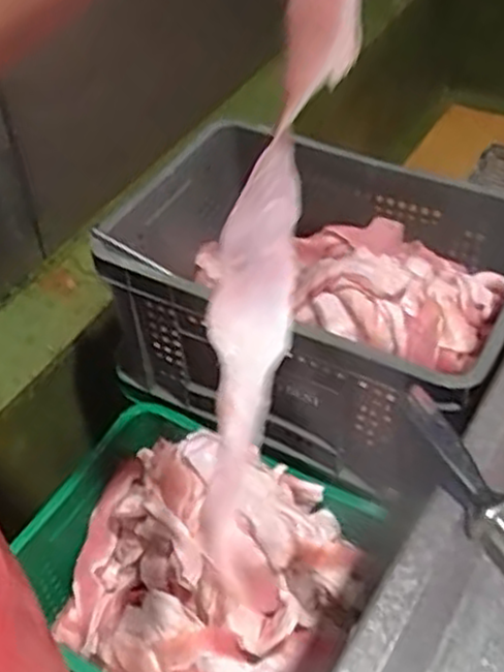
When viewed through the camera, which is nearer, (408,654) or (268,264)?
(268,264)

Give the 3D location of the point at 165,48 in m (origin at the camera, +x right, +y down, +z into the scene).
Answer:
(-0.139, -0.461, 1.229)

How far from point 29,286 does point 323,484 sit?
1.983 feet

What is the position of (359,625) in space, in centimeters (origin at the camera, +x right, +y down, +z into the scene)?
(7.5, 20.2, 55.4)

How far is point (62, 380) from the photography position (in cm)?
129.3

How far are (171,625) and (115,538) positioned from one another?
6.14 inches

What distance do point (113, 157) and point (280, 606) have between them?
2.660 feet

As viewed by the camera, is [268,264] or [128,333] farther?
[128,333]

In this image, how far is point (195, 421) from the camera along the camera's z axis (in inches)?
44.49

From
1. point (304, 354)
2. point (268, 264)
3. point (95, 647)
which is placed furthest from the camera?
point (95, 647)

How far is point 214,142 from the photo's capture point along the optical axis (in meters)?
1.20

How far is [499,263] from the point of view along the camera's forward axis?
1.08m

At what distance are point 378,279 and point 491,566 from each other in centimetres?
45.7

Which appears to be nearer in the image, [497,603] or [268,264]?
[268,264]

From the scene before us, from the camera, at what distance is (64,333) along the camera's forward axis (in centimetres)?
126.8

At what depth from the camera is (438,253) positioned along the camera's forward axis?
113.3cm

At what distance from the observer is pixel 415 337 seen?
101.8cm

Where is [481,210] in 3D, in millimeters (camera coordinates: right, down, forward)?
(313, -172, 1068)

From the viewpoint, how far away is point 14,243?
1239 mm

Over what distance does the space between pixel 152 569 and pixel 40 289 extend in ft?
1.69

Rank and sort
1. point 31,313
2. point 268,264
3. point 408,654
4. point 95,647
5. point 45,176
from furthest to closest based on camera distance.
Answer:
point 45,176 > point 31,313 > point 95,647 > point 408,654 > point 268,264

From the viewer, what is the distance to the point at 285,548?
3.225ft

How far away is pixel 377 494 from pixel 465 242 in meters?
0.37
